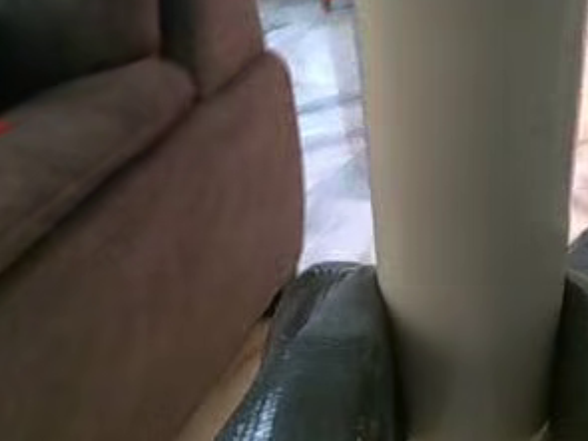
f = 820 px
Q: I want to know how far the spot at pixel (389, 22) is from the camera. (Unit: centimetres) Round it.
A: 7 cm
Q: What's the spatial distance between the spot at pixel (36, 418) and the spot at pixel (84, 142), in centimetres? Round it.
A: 30 cm
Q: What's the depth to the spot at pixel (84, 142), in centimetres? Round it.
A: 92 cm
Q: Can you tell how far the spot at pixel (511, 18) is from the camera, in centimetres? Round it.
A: 7 cm
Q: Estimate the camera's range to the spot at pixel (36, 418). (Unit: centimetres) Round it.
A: 90 cm
